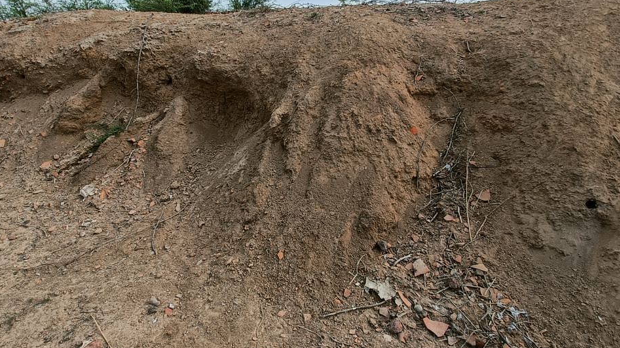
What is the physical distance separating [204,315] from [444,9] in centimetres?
369

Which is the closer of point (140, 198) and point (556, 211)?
point (556, 211)

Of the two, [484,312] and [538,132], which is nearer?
[484,312]

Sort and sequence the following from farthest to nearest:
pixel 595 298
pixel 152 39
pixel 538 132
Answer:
1. pixel 152 39
2. pixel 538 132
3. pixel 595 298

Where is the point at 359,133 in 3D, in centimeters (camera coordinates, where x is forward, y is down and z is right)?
(295, -31, 37)

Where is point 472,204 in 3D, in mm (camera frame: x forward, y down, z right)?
(2786, 206, 1121)

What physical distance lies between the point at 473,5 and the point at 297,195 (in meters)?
2.84

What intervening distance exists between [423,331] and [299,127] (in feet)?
5.47

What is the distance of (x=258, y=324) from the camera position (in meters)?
2.38

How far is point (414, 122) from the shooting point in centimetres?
309

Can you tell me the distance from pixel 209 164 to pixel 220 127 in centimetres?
49

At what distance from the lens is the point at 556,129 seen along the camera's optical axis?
109 inches

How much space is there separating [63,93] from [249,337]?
4118 millimetres

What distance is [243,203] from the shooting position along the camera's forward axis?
300cm

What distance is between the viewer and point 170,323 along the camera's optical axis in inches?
94.1

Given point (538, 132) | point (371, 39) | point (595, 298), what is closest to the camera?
point (595, 298)

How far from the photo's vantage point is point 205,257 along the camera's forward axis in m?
2.83

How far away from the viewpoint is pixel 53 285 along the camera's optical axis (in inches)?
108

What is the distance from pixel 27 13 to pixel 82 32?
2.64 meters

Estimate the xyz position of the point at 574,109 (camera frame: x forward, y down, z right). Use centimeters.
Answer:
(279, -45, 181)

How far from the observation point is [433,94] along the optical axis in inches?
128

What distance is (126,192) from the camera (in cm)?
368

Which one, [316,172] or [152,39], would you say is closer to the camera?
[316,172]
